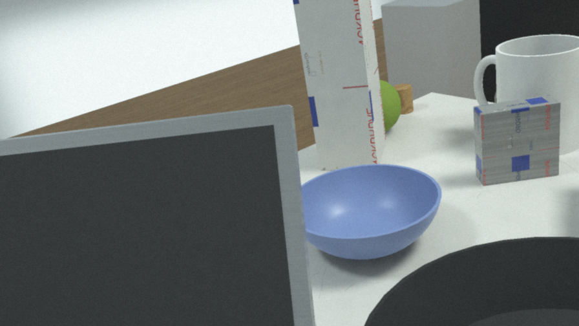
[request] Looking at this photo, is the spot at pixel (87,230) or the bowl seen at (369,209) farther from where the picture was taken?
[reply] bowl seen at (369,209)
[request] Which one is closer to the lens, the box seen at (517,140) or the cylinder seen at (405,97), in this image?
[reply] box
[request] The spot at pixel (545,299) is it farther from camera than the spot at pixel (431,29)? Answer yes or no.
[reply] No.
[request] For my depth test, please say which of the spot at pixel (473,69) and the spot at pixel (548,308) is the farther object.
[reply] spot at pixel (473,69)
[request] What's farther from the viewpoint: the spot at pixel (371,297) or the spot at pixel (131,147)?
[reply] spot at pixel (371,297)
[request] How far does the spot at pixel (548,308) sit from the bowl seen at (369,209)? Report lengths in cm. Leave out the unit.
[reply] 19.6
